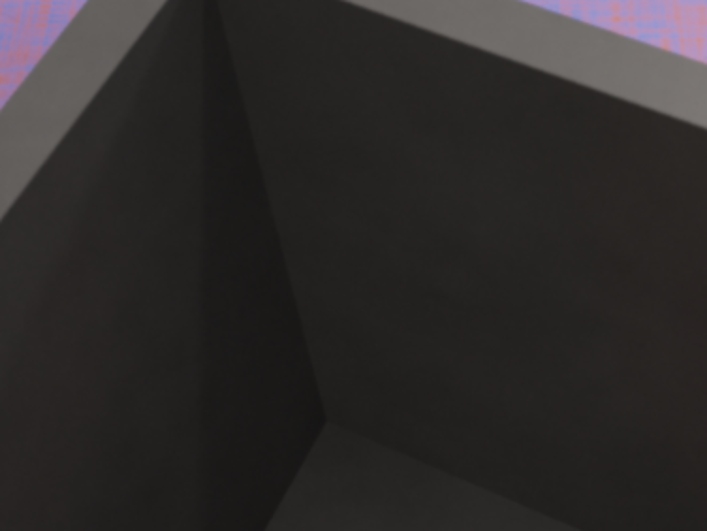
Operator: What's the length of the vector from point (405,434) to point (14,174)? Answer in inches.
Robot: 8.3 in
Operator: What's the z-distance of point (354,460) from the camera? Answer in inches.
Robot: 17.9 in
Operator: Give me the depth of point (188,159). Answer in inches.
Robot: 12.0 in
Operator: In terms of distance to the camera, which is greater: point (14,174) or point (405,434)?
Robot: point (405,434)
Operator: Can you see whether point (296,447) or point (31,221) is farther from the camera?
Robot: point (296,447)
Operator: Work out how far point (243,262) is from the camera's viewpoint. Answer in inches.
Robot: 13.9 in
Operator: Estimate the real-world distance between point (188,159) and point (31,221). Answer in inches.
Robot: 2.1 in
